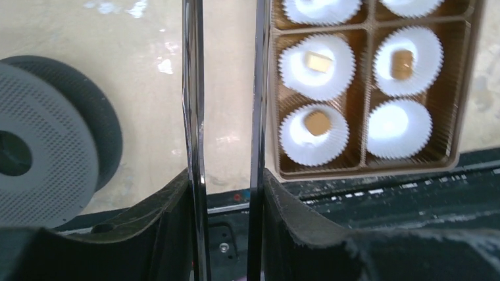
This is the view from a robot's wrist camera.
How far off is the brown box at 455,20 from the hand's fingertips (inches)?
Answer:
10.8 inches
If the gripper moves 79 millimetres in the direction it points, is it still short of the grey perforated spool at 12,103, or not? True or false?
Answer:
true
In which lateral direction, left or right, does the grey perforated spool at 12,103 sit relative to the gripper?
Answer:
left
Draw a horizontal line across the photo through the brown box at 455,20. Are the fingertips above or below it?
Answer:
below
